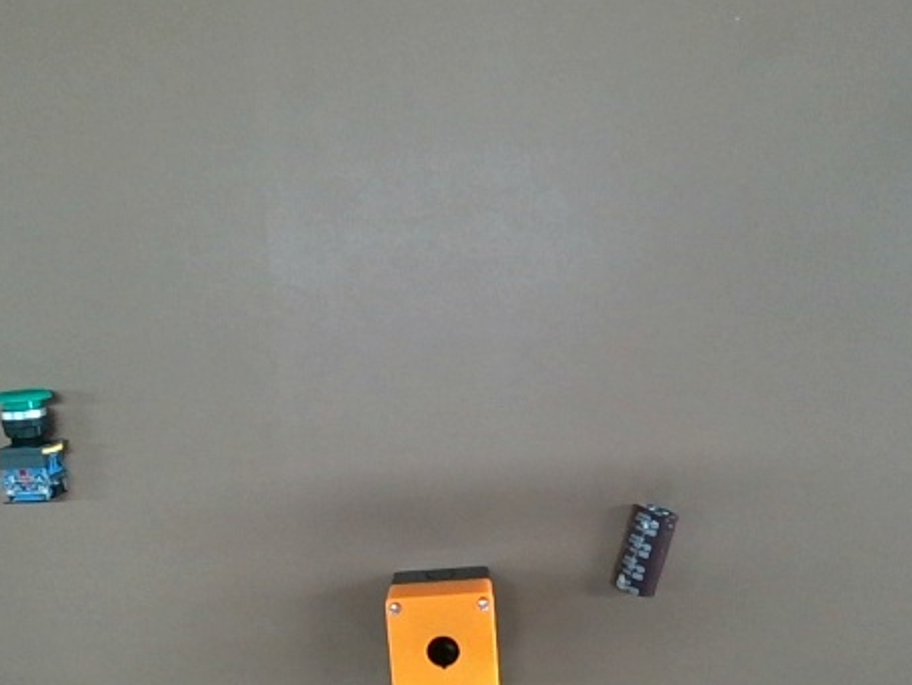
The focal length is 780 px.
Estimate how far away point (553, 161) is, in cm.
53.1
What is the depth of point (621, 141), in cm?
52.9
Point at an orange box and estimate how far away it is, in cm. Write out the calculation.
Position in the image: (442, 613)
Edges: (388, 641), (494, 635)
Apparent size = √((494 − 388)² + (641 − 635)²) = 106 px
Real size ≈ 7.1 cm
Distance = focal length × real size / apparent size = 780 × 7.1 / 106 = 52.2 cm
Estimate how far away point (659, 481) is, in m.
0.57
